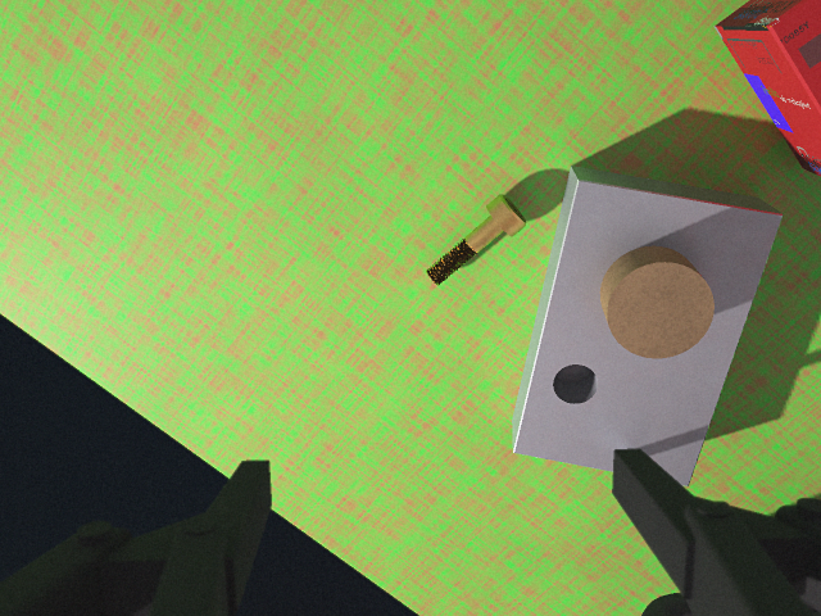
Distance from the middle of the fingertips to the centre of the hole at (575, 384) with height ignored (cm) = 6.0
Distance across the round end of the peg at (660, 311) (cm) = 3.4
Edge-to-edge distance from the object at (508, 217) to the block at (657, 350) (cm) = 1.2
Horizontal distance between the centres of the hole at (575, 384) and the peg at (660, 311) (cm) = 4.3
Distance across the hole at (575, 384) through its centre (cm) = 1.6
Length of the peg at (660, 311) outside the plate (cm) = 1.9
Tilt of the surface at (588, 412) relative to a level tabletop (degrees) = 0
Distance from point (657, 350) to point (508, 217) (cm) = 6.9
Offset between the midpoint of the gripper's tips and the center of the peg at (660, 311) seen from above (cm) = 6.3
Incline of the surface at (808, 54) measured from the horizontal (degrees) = 0
